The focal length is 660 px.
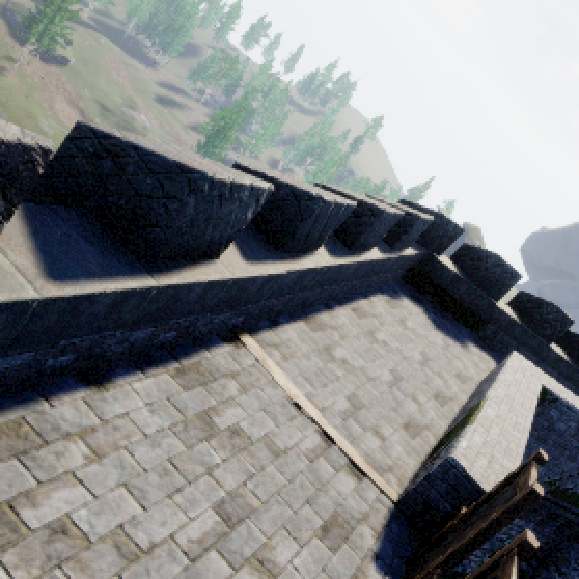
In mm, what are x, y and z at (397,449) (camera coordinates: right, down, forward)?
(1562, 2316, 9185)

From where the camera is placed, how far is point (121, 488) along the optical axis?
17.3ft

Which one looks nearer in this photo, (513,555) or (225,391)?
(513,555)

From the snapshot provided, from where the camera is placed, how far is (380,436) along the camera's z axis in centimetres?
921

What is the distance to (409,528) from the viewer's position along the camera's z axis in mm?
7690

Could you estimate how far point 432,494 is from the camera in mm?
7647

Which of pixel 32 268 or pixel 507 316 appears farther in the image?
pixel 507 316

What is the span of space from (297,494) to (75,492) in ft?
8.18

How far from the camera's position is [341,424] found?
8.64m

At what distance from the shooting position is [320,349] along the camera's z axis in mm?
10152

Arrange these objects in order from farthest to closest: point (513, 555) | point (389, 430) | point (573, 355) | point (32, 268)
point (573, 355) → point (389, 430) → point (32, 268) → point (513, 555)

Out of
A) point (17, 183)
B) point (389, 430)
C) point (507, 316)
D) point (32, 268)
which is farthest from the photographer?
point (507, 316)

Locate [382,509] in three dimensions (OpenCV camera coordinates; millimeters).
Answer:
(1135, 2672, 7662)

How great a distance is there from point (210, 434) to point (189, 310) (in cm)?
127

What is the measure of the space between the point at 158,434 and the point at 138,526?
112 centimetres

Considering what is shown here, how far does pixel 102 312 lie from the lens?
18.0 feet

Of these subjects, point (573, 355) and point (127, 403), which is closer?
point (127, 403)

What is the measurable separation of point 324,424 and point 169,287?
10.3 feet

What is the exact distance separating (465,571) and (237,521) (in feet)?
54.5

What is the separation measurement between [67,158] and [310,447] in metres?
3.93

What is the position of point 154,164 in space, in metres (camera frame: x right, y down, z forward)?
(-1.08, -0.99, 5.86)

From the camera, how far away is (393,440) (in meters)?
9.30

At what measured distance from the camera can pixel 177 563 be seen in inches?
196
